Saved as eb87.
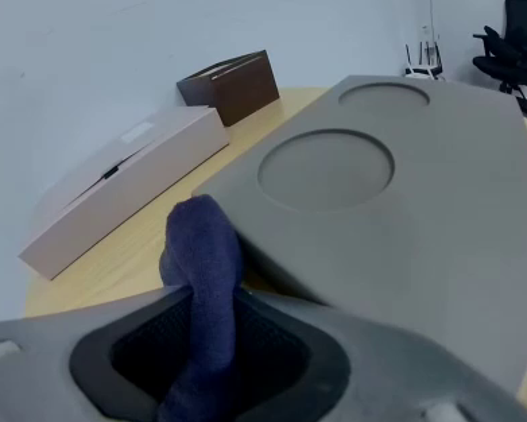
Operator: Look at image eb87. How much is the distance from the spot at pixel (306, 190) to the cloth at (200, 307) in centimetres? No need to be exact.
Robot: 8 centimeters
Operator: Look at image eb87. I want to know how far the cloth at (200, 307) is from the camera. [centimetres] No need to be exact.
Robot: 9 centimeters
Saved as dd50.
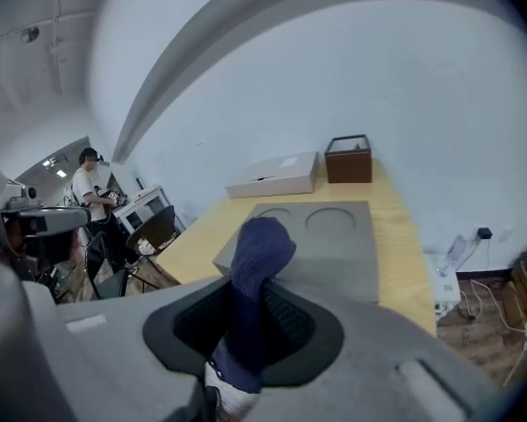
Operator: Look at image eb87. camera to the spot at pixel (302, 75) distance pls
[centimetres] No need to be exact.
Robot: 63 centimeters
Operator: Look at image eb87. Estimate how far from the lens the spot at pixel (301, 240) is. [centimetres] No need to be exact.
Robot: 9 centimeters
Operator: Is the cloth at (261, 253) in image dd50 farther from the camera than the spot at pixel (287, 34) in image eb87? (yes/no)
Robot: No
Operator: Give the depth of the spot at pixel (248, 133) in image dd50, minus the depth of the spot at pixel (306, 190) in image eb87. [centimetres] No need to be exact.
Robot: 53 centimeters
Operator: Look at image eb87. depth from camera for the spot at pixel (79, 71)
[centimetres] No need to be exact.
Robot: 24 centimeters
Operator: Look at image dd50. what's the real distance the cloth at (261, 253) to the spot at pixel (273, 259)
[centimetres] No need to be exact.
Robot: 1 centimeter
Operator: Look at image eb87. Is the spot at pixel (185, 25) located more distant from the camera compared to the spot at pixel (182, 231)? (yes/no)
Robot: Yes
